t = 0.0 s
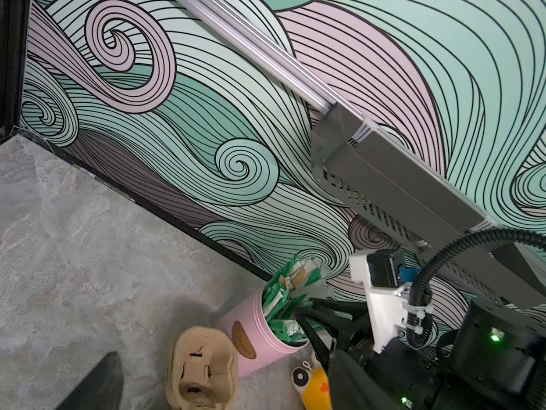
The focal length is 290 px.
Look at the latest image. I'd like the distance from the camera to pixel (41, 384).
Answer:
13.7 in.
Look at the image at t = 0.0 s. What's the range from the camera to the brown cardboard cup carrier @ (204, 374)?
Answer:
18.3 in.
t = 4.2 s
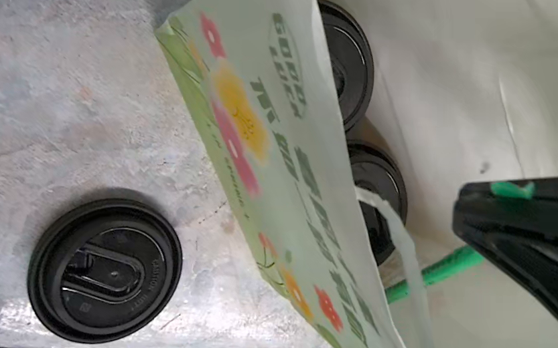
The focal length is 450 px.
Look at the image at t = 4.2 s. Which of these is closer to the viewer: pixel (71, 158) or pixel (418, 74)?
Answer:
Pixel (418, 74).
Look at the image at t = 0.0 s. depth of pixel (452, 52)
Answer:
17.5 in.
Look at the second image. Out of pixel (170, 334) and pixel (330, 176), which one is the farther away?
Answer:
Pixel (170, 334).
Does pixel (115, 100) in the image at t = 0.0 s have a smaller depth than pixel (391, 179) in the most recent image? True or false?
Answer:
False.
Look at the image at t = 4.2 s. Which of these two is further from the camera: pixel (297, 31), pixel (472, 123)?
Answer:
Pixel (472, 123).
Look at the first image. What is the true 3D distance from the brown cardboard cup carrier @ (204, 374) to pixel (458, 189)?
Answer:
20.6 in.
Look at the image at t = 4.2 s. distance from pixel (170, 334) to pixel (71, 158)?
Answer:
5.7 in.
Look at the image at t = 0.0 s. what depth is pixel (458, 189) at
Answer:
22.6 in.
